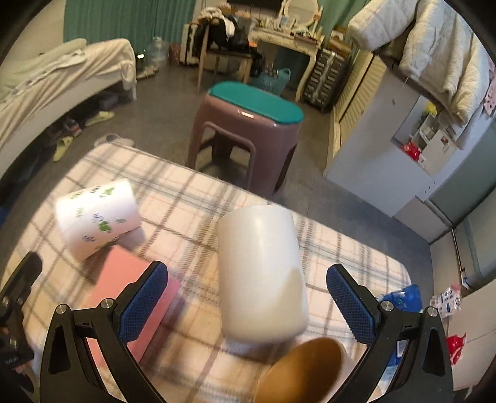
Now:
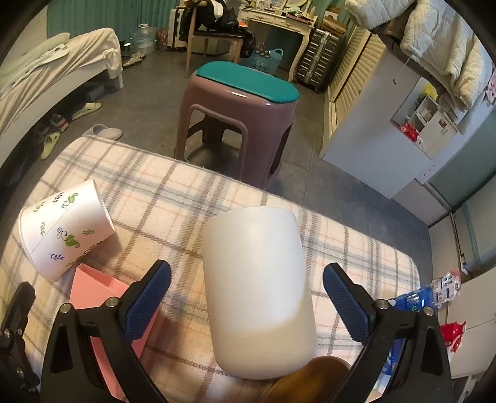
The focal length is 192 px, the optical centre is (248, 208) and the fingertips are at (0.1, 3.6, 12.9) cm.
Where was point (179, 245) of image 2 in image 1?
[196, 239]
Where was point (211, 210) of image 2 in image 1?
[224, 212]
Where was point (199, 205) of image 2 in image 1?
[214, 208]
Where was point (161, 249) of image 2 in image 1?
[181, 241]
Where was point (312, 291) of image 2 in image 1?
[307, 284]
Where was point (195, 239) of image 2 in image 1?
[210, 235]
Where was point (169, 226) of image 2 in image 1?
[188, 223]
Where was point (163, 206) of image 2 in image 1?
[183, 208]
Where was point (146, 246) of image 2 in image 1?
[168, 239]
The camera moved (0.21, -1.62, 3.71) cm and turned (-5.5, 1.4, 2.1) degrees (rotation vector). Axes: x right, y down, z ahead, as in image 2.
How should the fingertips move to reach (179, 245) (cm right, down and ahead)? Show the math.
Same point in image 1: (196, 239)
Lens distortion: small
Corrected for the turn = (196, 239) rotated by (5.5, -1.4, -2.1) degrees = (192, 222)
Parallax in y = 222 - 245 = -23 px
Pixels from centre = 222 - 208 = 14 px
Depth = (focal length × move down - pixels from centre × move ahead) / parallax = (192 × (-1.62) - 14 × 3.71) / (-23) = (-311.04 - 51.94) / (-23) = -362.98 / (-23) = 15.8 cm
Right of the camera ≈ -6.0 cm
Down from the camera ≈ 3.2 cm
From the fingertips = (right, down, depth) - fingertips = (-6.0, 3.2, 15.8) - (0.1, 3.6, 12.9) = (-6.1, -0.4, 2.9) cm
Between the fingers? no
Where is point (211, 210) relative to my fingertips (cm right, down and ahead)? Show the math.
Same point in image 1: (224, 212)
Lens distortion: too large to triangulate
Depth by eye ≈ 18.1 cm
Right of the camera = (x - centre x) × depth / focal length = (211 - 248) × 18.1 / 192 = -3.5 cm
Down from the camera = (y - centre y) × depth / focal length = (210 - 208) × 18.1 / 192 = 0.2 cm
From the fingertips = (right, down, depth) - fingertips = (-3.5, 0.2, 18.1) - (0.1, 3.6, 12.9) = (-3.6, -3.4, 5.2) cm
Between the fingers? no
